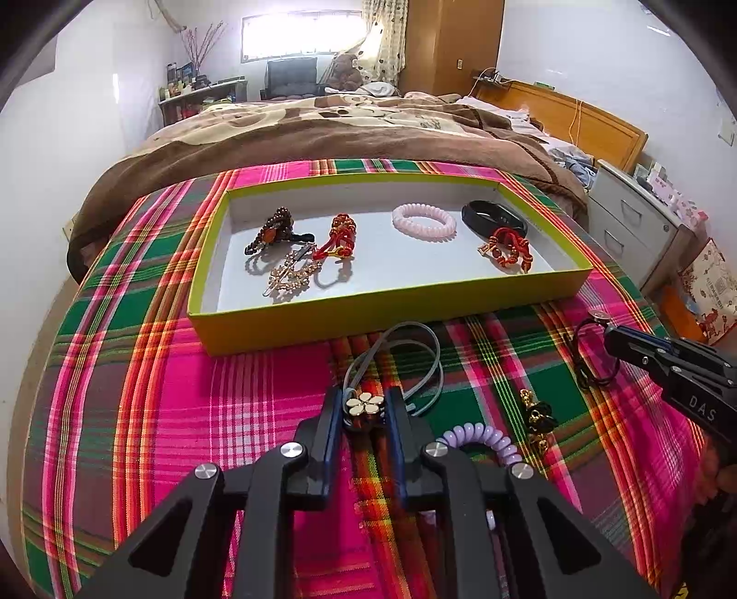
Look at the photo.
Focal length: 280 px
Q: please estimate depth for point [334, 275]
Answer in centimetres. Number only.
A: 18.4
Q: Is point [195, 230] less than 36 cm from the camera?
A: yes
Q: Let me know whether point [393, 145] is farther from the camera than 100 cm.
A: no
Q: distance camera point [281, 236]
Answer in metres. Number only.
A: 0.191
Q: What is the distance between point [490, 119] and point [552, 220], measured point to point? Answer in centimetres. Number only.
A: 119.0
